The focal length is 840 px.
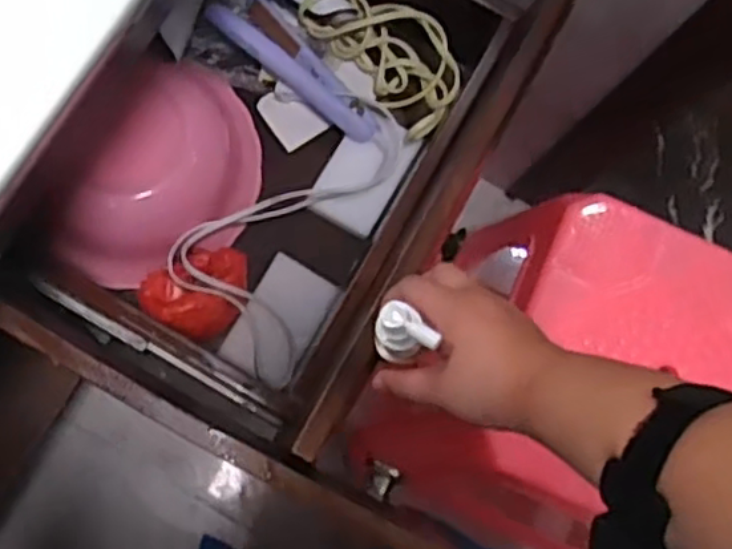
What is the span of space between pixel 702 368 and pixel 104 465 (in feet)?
2.463

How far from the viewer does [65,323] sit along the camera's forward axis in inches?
23.72

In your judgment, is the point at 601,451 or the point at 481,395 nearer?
the point at 601,451

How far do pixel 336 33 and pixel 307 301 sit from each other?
0.243 metres

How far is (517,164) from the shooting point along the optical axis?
1.174 meters

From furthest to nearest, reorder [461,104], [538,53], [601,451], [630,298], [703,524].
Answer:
[630,298]
[461,104]
[538,53]
[601,451]
[703,524]

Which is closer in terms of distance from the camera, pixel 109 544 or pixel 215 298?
pixel 215 298

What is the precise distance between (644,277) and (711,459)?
0.473 metres

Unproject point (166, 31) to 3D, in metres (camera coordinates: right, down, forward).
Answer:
(-0.160, -0.195, 0.657)

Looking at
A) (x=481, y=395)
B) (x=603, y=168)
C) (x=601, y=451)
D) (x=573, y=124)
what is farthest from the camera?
(x=603, y=168)

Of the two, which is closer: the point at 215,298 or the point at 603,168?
the point at 215,298

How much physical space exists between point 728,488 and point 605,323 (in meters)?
0.448

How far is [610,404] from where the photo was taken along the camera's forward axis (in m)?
0.403

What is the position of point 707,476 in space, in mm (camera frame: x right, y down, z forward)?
(135, 80, 353)

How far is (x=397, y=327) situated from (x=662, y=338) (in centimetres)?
41.2

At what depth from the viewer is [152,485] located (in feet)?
3.674

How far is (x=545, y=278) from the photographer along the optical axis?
80.1cm

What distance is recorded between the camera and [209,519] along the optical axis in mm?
1116

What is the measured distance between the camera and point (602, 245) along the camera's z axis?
0.810 meters

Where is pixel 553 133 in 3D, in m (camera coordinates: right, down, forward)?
(0.229, -0.174, 1.050)

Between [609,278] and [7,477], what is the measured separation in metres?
0.653

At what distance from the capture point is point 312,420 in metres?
0.524

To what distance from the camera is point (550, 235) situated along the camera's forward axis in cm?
83.3
